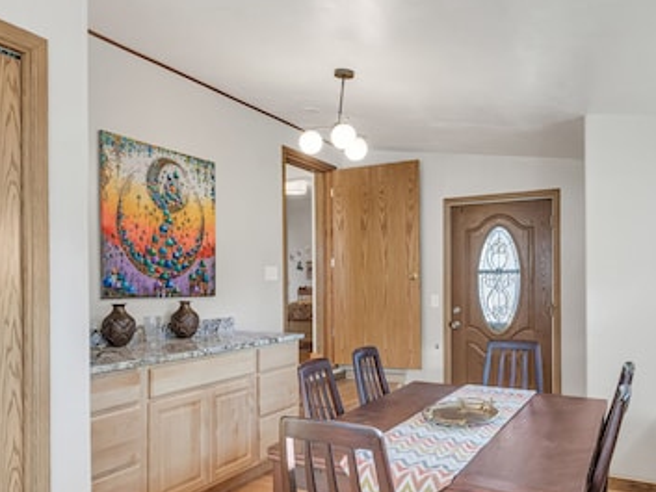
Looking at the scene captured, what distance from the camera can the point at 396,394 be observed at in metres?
2.70

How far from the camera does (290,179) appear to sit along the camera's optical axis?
7.50 metres

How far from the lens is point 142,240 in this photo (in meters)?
3.25

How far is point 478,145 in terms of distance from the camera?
4.82 m

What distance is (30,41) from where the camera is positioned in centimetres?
188

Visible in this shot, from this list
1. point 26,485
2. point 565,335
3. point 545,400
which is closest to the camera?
point 26,485

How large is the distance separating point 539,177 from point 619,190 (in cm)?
147

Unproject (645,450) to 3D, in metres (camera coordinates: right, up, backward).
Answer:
(1.88, -1.22, -3.38)

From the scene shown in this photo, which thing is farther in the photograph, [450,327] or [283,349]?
[450,327]

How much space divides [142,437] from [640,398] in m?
2.84

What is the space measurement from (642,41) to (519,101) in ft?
3.19

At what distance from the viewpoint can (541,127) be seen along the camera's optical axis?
4013mm

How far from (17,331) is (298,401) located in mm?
2408

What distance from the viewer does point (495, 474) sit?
5.32ft

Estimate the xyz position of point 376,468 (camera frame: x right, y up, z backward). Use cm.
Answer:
(11, -52, -129)

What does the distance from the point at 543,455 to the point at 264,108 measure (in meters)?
3.18

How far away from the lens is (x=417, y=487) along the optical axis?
5.13 ft

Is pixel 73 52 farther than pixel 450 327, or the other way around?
pixel 450 327

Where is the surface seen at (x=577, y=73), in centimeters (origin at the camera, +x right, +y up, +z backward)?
(122, 84, -293)

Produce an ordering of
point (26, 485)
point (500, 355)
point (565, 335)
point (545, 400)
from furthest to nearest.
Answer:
point (565, 335)
point (500, 355)
point (545, 400)
point (26, 485)

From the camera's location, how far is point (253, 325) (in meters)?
4.19

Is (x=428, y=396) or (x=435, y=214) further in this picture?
(x=435, y=214)

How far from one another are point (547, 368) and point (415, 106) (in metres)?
2.58
